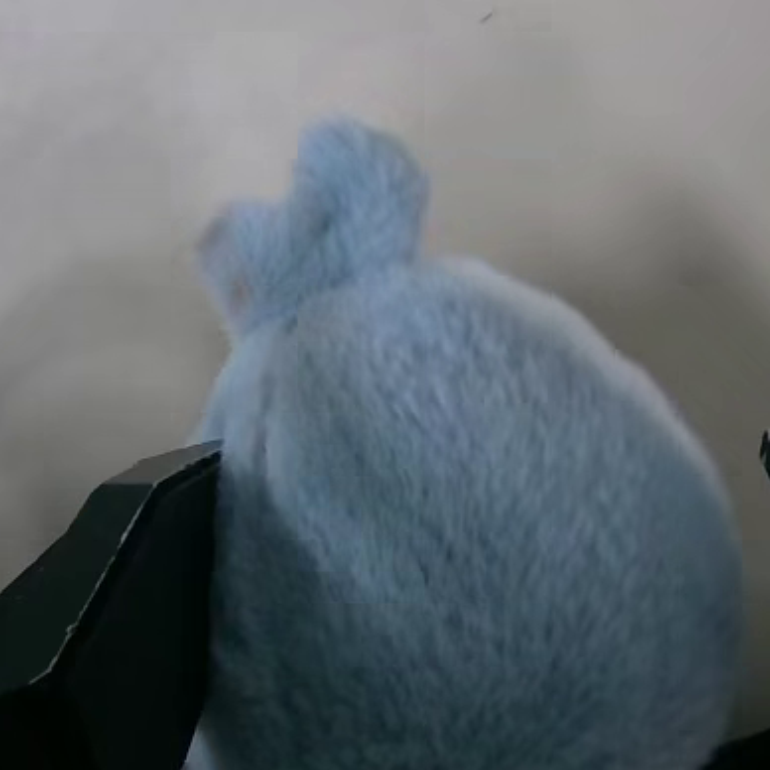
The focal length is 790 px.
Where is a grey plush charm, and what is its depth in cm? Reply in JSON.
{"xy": [455, 562], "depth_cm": 7.5}
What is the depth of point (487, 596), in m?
0.074
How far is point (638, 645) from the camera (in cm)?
7.5
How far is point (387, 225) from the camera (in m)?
0.096
